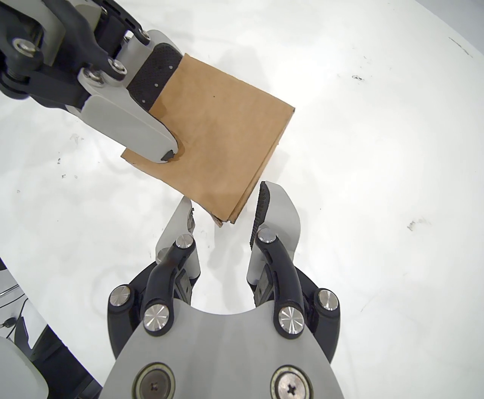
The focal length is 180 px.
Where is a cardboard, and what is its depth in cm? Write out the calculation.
Position in the image: (227, 126)
Opposite edges: (152, 106), (263, 169)
Span in the image = √((263 − 152)² + (169 − 106)²) = 128 px
Actual span ≈ 8.3 cm
Distance = focal length × actual span ÷ span in the image = 180 × 8.3 ÷ 128 = 11.7 cm
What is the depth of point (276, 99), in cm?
10.6
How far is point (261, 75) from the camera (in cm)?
19.1
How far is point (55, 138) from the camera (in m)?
0.22
